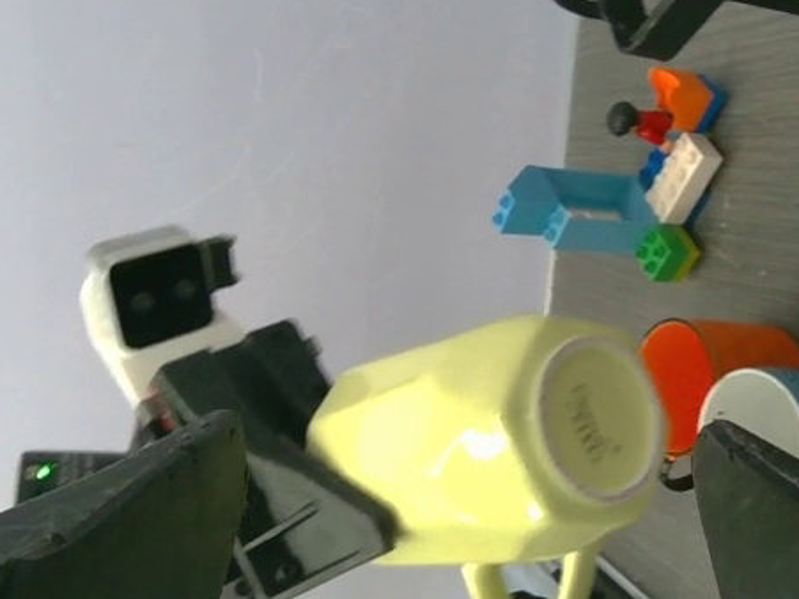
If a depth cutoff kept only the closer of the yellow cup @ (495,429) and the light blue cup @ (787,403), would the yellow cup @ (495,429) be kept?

yes

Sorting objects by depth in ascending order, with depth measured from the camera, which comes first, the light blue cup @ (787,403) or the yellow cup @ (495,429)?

the yellow cup

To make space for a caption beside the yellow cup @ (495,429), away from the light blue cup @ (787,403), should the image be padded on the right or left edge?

left

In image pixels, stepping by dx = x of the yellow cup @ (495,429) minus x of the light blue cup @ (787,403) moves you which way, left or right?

left

